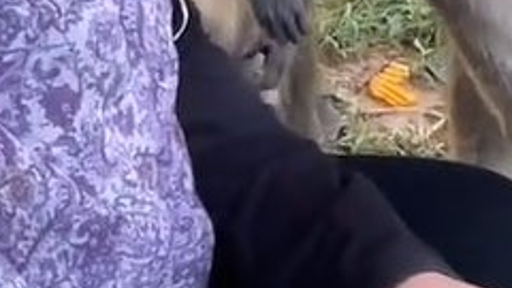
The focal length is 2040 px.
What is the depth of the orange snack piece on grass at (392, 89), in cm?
338.5
